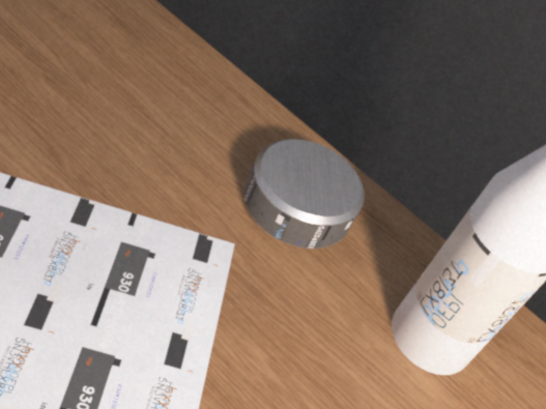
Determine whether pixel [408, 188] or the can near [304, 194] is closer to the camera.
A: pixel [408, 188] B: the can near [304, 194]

B

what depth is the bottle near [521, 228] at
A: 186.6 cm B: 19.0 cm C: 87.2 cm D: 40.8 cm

D

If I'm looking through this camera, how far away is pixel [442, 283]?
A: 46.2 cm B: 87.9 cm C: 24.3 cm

A

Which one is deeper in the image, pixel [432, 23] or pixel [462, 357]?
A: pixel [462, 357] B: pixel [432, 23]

B

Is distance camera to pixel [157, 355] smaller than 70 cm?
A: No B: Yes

B

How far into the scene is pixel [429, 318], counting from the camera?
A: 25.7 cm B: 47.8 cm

B

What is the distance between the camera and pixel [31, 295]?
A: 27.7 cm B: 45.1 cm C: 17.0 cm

B

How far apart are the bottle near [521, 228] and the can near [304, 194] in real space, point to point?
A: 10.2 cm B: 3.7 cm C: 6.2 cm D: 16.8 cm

D

